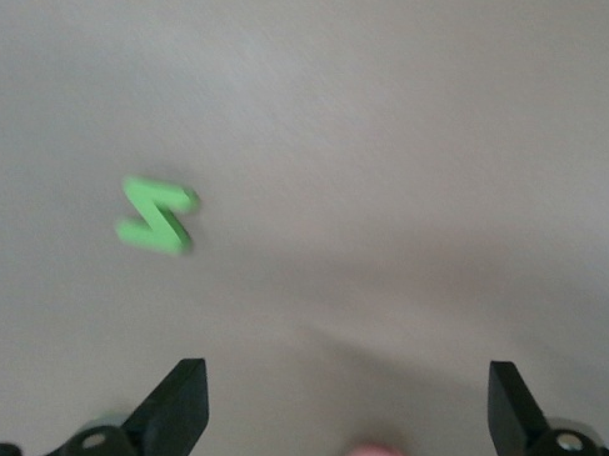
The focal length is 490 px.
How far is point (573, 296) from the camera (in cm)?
22.3
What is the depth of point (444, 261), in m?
0.226
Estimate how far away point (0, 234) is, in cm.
24.1
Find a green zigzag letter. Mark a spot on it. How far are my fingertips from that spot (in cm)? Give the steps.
Where the fingertips would meet: pixel (347, 388), depth ~ 16.4 cm
Green zigzag letter: pixel (156, 214), depth ~ 22.7 cm
Ahead = object depth - fingertip depth = 22.7 - 16.4 = 6.3 cm
Right of the fingertips ~ -9.4 cm
Down from the fingertips ~ -5.8 cm
Distance = sqrt(ahead**2 + right**2 + down**2) = sqrt(6.3**2 + (-9.4)**2 + (-5.8)**2) = 12.7 cm
